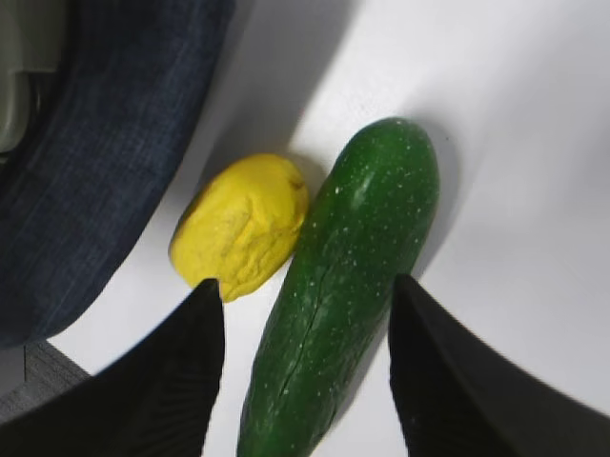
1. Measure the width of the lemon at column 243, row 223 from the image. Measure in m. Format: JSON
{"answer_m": 0.046}
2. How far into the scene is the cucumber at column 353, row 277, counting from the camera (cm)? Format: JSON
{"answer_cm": 17.7}
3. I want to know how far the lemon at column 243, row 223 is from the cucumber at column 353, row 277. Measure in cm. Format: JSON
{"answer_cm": 4.8}
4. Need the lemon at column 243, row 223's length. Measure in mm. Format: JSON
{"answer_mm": 68}
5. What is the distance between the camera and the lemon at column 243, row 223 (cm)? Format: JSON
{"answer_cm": 18.5}
